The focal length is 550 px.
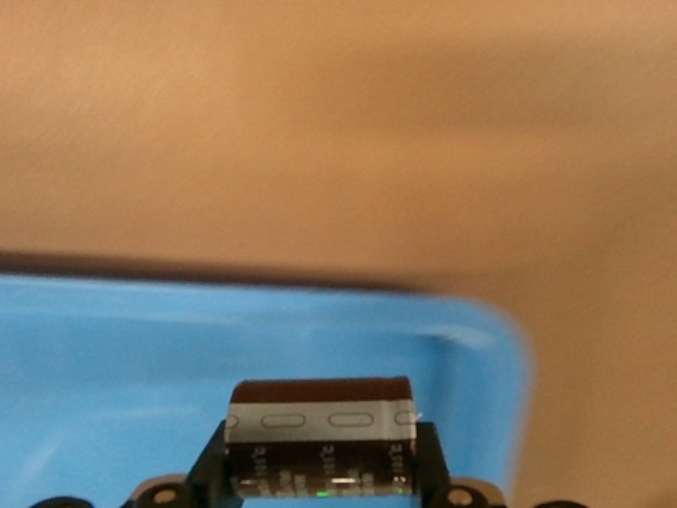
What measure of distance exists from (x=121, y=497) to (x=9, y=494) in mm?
51

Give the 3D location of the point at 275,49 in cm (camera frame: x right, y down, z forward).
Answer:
(-2.3, -7.4, 20.0)

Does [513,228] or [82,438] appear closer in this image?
[513,228]

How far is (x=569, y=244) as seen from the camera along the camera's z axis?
0.225m

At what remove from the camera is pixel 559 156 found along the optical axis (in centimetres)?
21.3

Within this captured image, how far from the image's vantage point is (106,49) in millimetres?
199

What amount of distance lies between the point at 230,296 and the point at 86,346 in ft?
0.256

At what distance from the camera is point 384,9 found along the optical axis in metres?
0.196

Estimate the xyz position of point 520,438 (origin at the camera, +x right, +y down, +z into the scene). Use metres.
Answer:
(0.087, 0.088, 0.255)

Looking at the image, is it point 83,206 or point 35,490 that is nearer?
point 83,206

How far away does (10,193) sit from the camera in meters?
0.215

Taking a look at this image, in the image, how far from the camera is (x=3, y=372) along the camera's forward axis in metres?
0.237

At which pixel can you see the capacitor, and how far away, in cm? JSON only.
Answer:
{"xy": [323, 443], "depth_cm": 13.0}

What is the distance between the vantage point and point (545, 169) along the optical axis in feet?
0.704

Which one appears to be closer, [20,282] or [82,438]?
[20,282]

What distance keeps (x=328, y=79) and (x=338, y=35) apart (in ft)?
0.051

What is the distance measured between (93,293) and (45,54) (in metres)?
0.087

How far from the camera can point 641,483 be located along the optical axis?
265 millimetres
